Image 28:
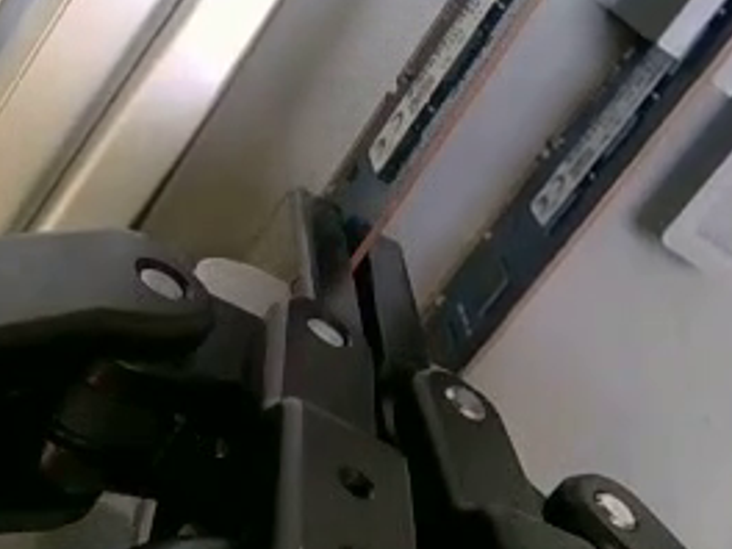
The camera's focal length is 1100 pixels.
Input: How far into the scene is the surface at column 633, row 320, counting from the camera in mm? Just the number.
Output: 210
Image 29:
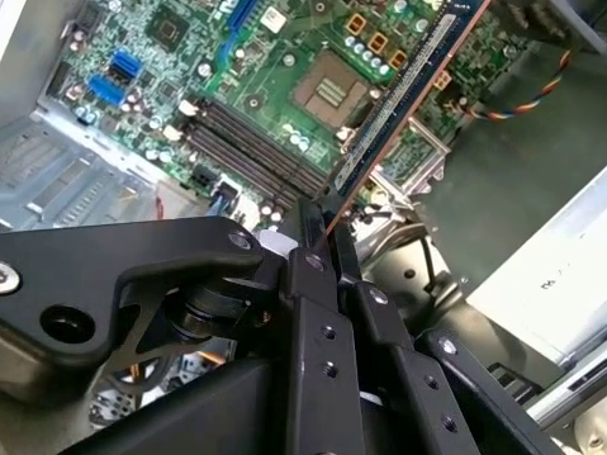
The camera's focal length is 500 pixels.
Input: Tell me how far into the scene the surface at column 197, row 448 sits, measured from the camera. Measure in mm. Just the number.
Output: 64
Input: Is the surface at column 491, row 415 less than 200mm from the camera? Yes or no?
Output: Yes.
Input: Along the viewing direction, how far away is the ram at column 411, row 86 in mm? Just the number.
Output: 142
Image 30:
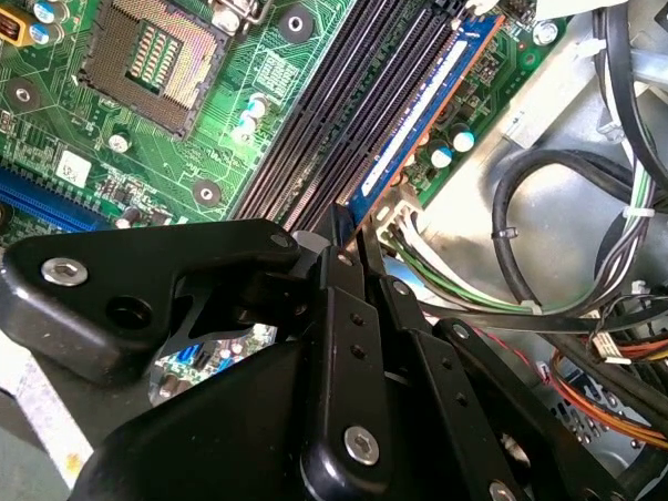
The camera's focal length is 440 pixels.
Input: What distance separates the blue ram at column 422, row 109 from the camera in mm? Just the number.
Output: 144
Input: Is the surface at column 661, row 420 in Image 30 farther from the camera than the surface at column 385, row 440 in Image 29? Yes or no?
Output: Yes.
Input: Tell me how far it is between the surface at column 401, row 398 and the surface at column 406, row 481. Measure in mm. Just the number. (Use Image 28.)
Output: 27
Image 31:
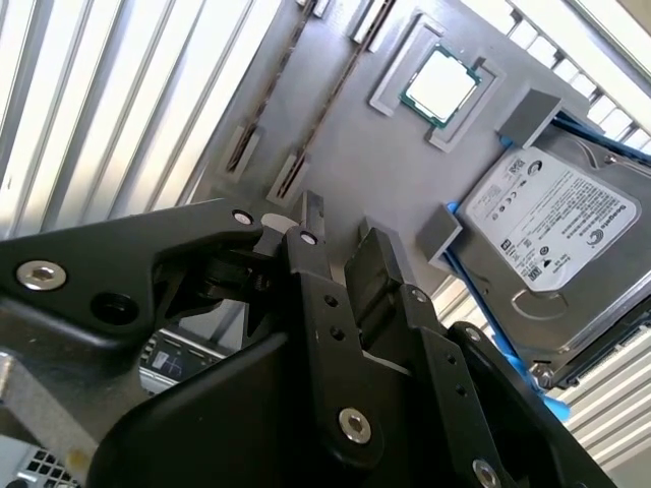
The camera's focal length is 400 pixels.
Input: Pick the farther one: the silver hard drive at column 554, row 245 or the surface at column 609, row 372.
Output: surface at column 609, row 372
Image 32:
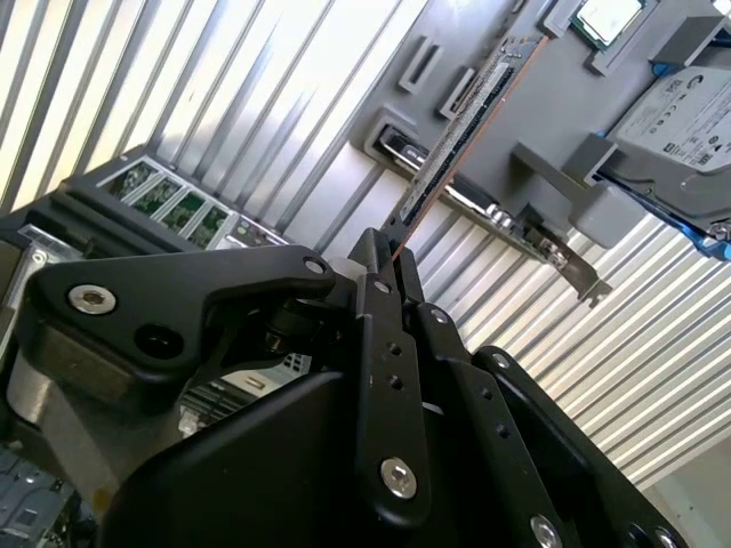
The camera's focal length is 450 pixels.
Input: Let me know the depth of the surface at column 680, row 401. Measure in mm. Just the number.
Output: 495
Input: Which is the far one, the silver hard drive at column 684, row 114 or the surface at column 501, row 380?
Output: silver hard drive at column 684, row 114
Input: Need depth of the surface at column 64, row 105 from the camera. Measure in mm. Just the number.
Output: 341
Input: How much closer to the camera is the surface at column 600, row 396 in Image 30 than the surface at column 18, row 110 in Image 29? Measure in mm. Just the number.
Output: 81
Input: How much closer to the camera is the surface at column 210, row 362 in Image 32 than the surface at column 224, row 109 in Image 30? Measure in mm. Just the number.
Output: 76
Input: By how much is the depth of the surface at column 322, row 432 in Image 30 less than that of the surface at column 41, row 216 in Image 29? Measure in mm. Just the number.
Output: 212
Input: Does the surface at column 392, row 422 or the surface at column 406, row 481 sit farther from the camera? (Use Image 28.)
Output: surface at column 392, row 422
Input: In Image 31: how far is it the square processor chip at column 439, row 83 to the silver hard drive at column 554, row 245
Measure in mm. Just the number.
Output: 117
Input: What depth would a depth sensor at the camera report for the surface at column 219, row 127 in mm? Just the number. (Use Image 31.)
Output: 269
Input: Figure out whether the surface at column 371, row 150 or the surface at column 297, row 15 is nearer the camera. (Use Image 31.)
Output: surface at column 297, row 15
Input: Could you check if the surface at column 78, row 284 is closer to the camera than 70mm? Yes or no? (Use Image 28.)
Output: No.
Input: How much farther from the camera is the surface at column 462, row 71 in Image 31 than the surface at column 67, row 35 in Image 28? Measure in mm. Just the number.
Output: 61
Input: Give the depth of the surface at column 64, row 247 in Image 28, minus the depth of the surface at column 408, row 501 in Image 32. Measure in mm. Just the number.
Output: 44
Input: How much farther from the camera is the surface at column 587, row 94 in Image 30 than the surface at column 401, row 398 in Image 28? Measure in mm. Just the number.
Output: 51
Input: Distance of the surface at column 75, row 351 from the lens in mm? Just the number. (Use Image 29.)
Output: 63
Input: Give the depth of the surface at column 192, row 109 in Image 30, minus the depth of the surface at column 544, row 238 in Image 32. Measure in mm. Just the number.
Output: -186
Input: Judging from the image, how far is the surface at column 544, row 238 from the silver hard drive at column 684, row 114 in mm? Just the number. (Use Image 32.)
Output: 118
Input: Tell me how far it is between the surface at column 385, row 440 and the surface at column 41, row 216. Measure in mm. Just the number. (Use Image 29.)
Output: 253
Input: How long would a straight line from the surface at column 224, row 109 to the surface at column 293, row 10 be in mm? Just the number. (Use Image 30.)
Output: 43
